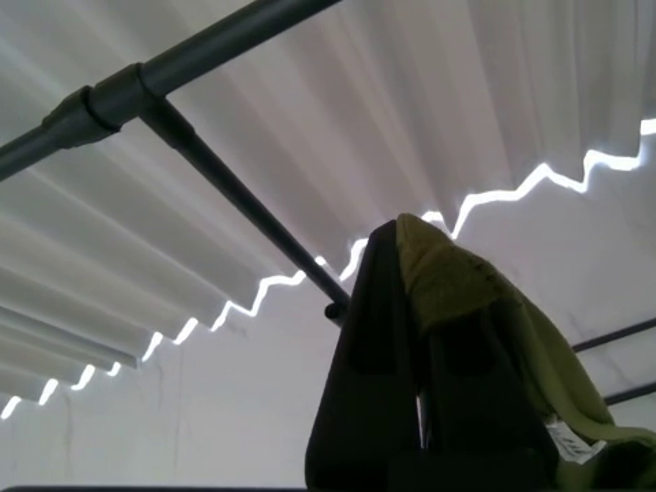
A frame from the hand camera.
I want to know how far the point at 96,461 is from the camera. Report lengths in metres. Answer in a sentence. -> It's about 1.62 m away.
Between the point at 386,205 and the point at 265,327, how far is it? Report lengths in metres. Answer in a sentence. -> It comes to 0.61 m.
Need to know the nearer one: the point at 386,205 or the point at 265,327. Tell me briefly. -> the point at 386,205
camera distance: the point at 440,126 less than the point at 163,319? -> yes
